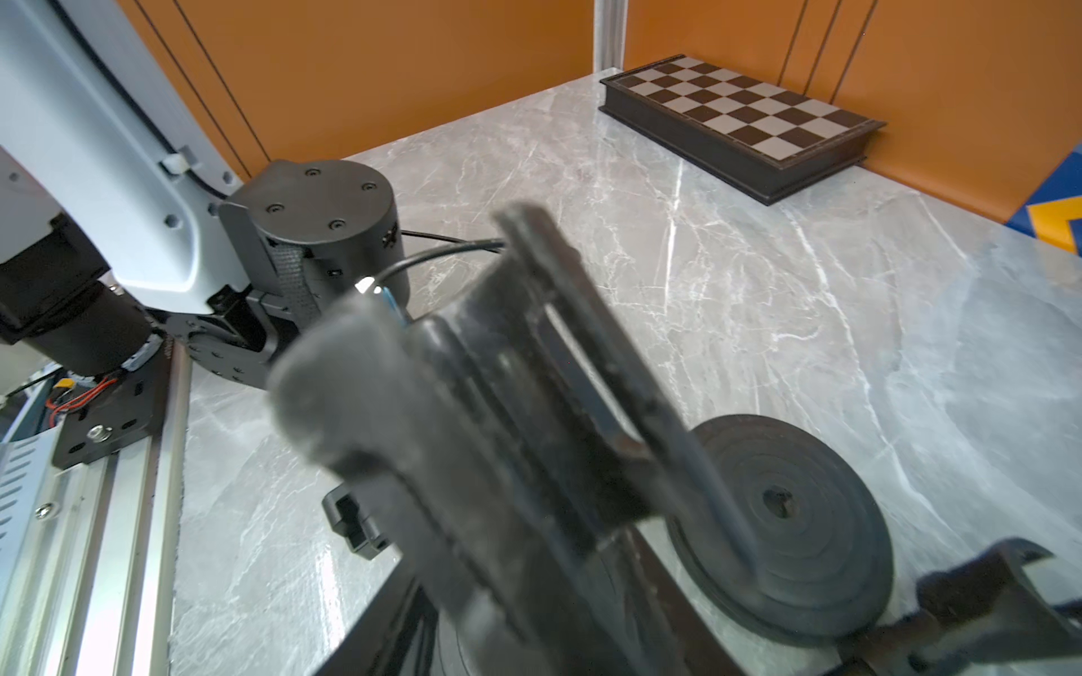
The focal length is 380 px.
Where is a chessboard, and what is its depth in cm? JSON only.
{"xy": [772, 139], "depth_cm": 41.0}
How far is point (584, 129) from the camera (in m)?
0.555
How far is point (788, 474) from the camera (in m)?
0.212
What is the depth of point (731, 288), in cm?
33.3
